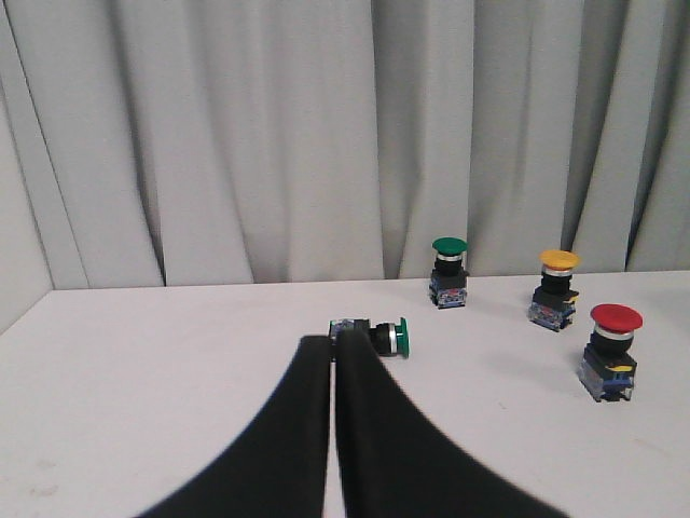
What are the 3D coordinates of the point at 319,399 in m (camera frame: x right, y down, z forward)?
(-0.004, 0.027, 0.086)

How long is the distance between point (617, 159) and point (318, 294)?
0.387 m

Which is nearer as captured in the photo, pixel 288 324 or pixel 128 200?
pixel 288 324

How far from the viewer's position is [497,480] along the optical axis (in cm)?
6.3

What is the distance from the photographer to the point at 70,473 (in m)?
0.406

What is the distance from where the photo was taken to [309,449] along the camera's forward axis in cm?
7.2

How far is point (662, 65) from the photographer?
593mm

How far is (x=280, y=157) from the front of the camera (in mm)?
629

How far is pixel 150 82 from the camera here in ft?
1.895

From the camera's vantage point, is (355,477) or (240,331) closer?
(355,477)

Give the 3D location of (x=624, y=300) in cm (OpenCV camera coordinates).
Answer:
(32.5, 7.5, 61.9)

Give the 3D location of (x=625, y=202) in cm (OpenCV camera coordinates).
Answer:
(34.2, -4.0, 64.8)

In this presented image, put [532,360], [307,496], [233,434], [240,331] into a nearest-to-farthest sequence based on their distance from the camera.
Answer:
[307,496], [233,434], [532,360], [240,331]

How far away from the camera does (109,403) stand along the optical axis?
485 millimetres

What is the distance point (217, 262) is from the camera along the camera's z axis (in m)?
0.676

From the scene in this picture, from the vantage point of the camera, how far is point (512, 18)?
22.45 inches

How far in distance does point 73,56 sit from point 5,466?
0.400m

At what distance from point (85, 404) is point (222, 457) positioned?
487 millimetres

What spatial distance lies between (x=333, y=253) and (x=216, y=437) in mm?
294

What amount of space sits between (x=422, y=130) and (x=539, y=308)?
0.233m

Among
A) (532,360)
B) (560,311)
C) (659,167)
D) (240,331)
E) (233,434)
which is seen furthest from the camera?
(659,167)

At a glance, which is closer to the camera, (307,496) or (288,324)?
(307,496)

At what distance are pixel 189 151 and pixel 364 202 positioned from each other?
0.213 m
